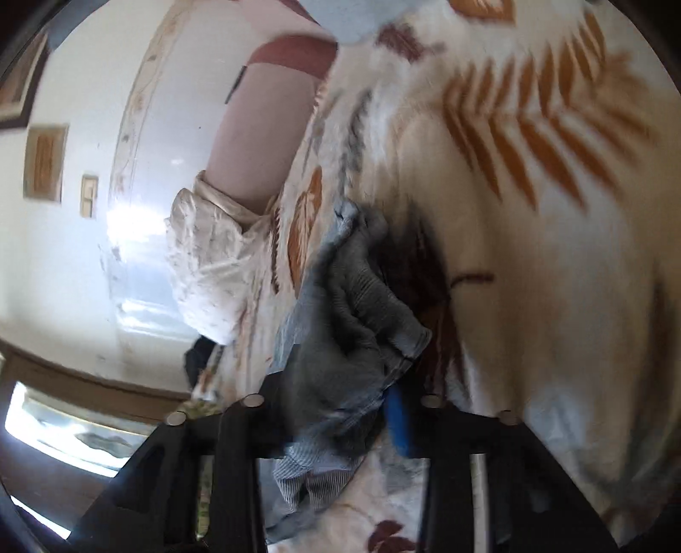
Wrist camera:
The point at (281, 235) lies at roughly 43.2 cm from the camera.
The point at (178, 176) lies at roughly 71.1 cm from the camera.
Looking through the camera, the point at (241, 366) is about 55.5 cm away.
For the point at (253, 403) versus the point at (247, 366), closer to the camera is the point at (253, 403).
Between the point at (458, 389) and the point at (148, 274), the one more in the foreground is the point at (458, 389).
